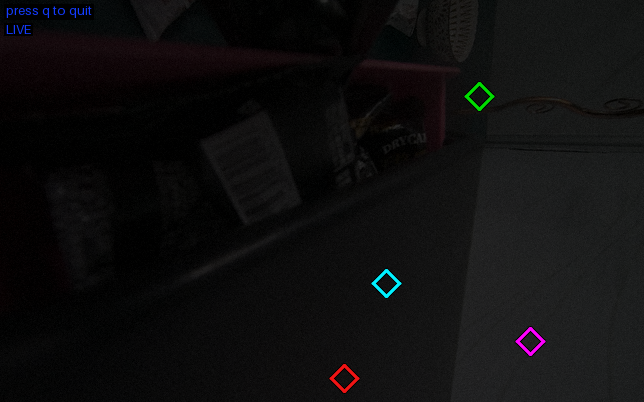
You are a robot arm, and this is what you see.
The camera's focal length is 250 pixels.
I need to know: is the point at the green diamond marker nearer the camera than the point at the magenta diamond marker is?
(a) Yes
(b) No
b
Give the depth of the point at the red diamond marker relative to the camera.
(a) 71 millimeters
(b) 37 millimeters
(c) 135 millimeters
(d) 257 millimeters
a
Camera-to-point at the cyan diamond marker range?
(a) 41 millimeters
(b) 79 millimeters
b
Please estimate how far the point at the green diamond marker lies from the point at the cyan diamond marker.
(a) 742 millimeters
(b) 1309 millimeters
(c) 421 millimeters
a
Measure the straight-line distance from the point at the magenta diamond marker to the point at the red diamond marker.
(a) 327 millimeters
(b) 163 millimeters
a
